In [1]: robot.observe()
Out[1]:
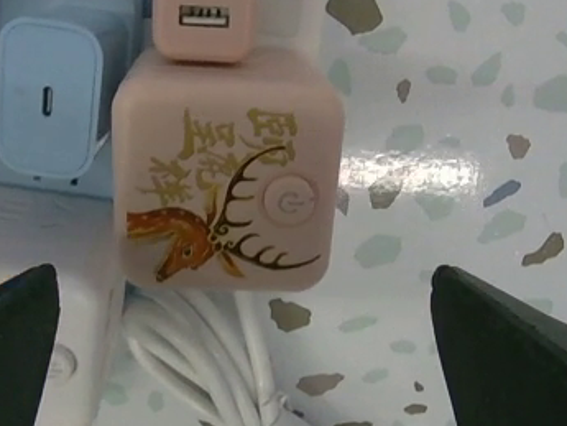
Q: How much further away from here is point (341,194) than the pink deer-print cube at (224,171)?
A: approx. 10.2 centimetres
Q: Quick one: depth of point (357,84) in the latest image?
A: approx. 24.2 centimetres
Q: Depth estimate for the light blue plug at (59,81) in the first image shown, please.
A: approx. 16.6 centimetres
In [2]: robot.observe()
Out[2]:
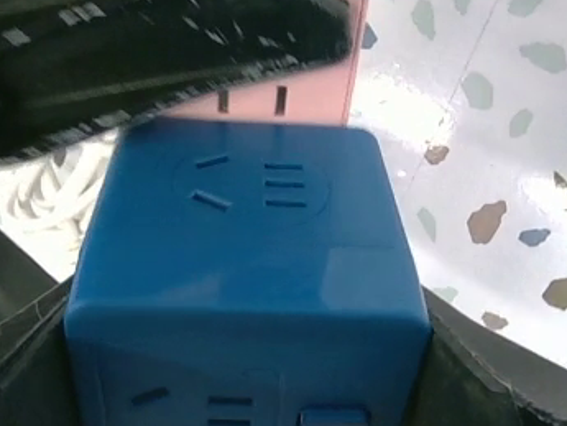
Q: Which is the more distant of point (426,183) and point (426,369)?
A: point (426,183)
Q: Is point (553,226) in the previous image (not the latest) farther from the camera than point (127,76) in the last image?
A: yes
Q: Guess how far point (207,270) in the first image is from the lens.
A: approx. 16.7 centimetres
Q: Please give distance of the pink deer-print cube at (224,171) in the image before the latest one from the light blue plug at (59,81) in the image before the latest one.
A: approx. 5.1 centimetres
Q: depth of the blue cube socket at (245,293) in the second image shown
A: approx. 10.3 centimetres
